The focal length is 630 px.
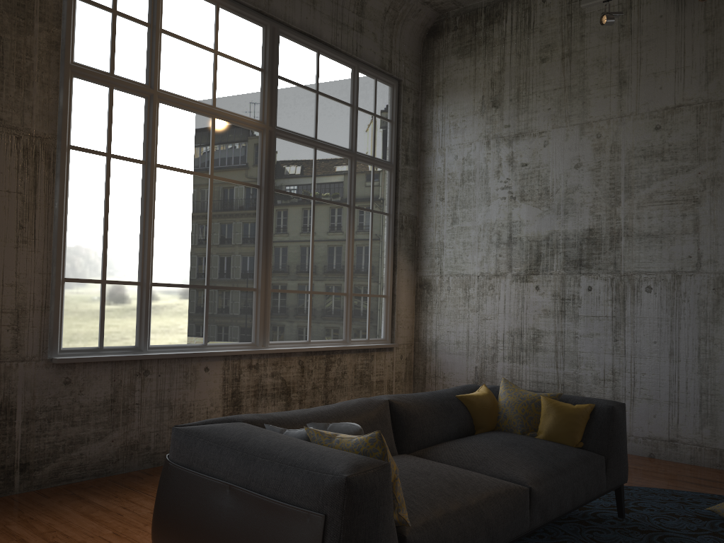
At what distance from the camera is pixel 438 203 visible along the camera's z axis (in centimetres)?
810

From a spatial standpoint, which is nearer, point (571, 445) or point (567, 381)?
point (571, 445)

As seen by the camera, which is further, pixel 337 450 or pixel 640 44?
pixel 640 44

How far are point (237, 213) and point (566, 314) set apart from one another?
370 cm

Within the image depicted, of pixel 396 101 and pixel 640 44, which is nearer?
pixel 640 44

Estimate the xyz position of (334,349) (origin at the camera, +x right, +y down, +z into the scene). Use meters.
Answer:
(-0.31, 0.87, 6.94)

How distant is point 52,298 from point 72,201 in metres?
0.77

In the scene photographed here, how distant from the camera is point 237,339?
20.1ft

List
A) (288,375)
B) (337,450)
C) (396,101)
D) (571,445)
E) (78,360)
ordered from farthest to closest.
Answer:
(396,101) → (288,375) → (78,360) → (571,445) → (337,450)

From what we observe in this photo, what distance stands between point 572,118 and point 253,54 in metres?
3.52

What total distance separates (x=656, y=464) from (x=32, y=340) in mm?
5593

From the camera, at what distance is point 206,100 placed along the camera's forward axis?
5.89 m

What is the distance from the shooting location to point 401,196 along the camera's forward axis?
8060 mm

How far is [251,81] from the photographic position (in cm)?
631

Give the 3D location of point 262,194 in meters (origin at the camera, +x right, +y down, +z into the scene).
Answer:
(-1.00, -0.78, 6.36)

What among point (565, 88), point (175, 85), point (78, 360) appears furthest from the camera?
point (565, 88)

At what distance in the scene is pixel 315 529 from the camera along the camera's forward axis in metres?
2.29

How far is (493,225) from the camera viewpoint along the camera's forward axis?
7.57m

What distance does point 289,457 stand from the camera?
2537mm

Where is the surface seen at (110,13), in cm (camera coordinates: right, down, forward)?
(-205, -211, 520)

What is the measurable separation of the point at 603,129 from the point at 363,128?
107 inches

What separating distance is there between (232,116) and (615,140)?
398 centimetres

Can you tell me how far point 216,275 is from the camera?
594 centimetres
